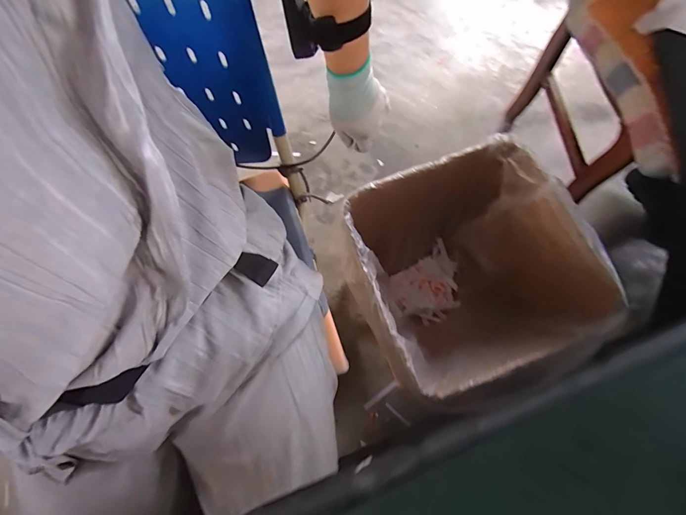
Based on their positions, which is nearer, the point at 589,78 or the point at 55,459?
the point at 55,459

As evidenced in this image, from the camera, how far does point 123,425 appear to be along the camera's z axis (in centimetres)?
30.2

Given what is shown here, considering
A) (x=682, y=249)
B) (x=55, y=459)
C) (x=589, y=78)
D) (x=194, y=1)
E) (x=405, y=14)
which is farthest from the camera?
(x=405, y=14)

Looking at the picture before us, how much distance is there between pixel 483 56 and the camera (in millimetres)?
1270

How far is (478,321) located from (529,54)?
1.047 metres

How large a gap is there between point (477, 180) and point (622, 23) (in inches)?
13.56

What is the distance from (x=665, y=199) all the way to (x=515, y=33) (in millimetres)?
839

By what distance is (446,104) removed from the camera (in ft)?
4.072

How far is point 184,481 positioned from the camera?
42.5 cm

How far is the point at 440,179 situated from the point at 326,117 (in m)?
0.654

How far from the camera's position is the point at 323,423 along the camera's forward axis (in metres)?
0.431

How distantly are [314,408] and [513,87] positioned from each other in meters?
1.297

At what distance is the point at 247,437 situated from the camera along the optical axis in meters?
0.377

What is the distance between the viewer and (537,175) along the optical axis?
1.971 ft

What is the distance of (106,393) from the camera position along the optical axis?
0.282 meters

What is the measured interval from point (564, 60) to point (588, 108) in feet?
0.661

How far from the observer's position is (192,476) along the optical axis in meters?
0.421

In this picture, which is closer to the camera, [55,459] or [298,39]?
[55,459]

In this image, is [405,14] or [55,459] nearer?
[55,459]

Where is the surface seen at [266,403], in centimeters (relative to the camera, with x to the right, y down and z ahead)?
(-8.4, 16.0, 37.6)

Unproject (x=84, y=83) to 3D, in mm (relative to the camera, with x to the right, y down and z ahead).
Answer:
(-100, -67, 132)

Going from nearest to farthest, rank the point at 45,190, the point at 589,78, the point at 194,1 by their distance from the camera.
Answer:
the point at 45,190, the point at 194,1, the point at 589,78

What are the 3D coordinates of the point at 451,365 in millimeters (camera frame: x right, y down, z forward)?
(180, 179, 568)
